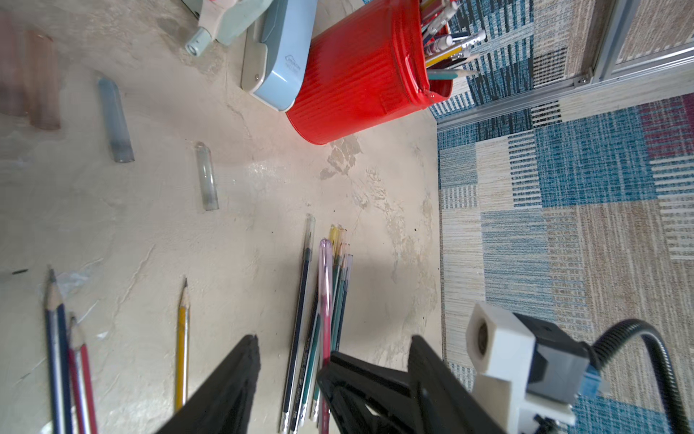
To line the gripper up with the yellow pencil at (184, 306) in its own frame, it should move 106 millimeters to the left and 46 millimeters down.
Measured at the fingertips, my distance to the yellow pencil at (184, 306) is 131 millimeters.
